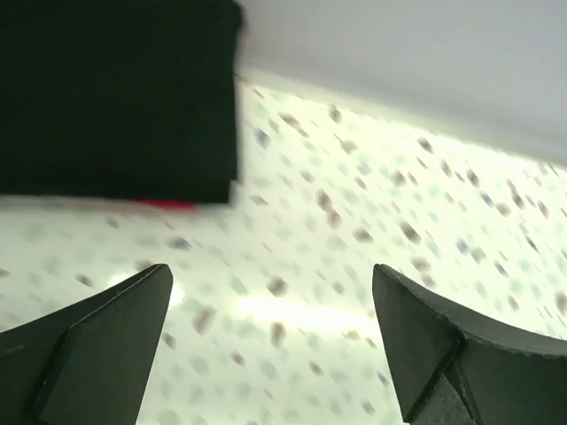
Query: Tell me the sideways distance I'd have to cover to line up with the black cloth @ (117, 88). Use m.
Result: Approximately 0.156 metres left.
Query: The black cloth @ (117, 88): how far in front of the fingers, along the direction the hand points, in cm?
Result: 23.2 centimetres from the fingertips.
